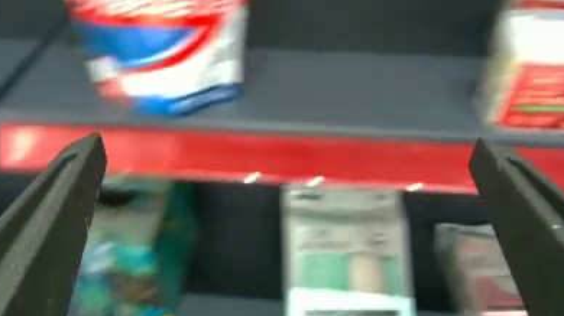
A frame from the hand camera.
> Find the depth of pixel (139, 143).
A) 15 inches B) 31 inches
A)
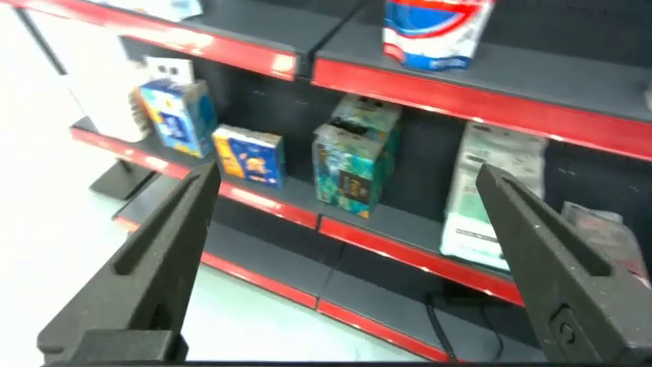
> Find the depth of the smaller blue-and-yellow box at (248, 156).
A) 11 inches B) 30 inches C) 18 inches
B)
